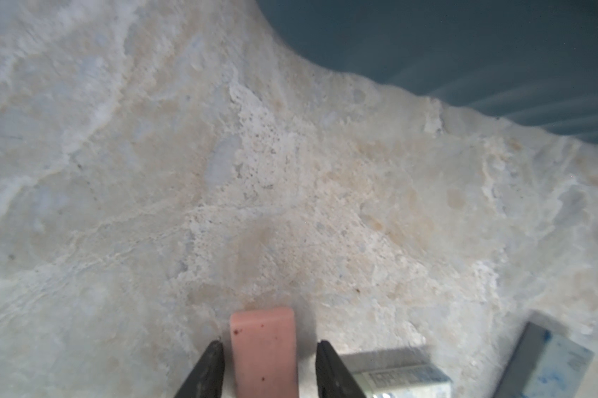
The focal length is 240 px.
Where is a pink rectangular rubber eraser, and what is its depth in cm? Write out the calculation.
Position in the image: (263, 330)
Edge pixels: (234, 368), (296, 365)
Size in the image = sqrt((296 - 234)^2 + (368 - 365)^2) = 62 px
Physical size: about 2.3 cm
Distance from the camera = focal length * physical size / size in the image = 240 * 2.3 / 62 = 8.9 cm
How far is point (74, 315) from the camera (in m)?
0.09
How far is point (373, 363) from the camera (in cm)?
10.5
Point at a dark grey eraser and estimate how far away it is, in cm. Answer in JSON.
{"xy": [549, 362], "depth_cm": 10.2}
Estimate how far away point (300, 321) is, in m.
0.10
